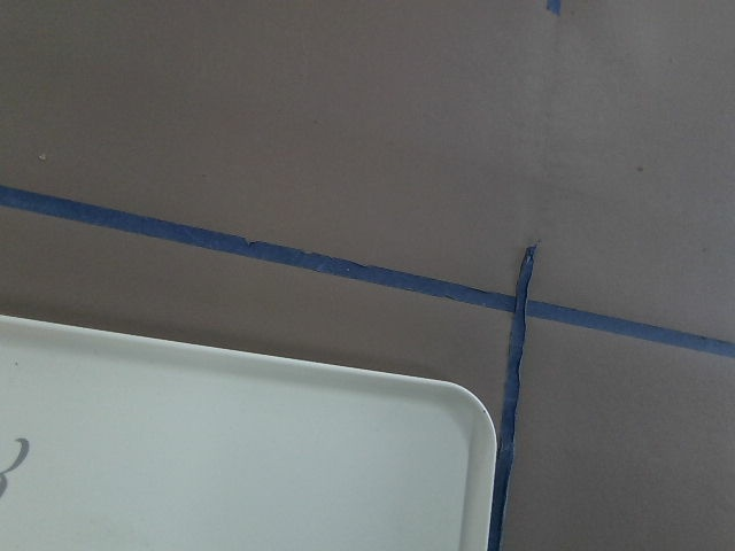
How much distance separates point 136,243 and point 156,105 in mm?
78

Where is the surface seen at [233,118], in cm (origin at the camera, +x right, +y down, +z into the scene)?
(-7.5, -9.0, 29.9)

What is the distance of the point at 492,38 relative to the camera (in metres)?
0.350

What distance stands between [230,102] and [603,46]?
0.855 feet

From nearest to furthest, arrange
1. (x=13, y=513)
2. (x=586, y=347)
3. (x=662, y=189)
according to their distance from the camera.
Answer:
1. (x=13, y=513)
2. (x=586, y=347)
3. (x=662, y=189)

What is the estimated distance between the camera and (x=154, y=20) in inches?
11.66

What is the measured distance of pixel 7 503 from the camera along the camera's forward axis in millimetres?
243

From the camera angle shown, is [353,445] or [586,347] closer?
[353,445]

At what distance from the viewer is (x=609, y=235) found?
350 mm

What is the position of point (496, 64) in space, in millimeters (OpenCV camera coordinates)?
(84, -139, 348)

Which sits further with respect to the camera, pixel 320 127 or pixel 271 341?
pixel 320 127

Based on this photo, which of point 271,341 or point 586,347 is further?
point 586,347

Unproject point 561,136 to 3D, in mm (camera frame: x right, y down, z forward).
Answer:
(127, -94, 352)

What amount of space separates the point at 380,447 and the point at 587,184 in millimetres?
216

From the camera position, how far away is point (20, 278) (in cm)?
26.0

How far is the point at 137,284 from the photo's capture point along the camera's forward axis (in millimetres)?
274

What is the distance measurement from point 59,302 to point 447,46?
0.886 feet

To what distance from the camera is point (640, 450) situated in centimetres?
33.3

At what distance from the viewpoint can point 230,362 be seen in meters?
0.275

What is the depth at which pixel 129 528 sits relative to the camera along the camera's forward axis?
25.4 cm

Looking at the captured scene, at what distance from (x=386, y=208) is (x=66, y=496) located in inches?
8.63

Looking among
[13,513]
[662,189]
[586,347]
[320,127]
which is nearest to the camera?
[13,513]

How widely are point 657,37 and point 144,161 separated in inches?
14.29
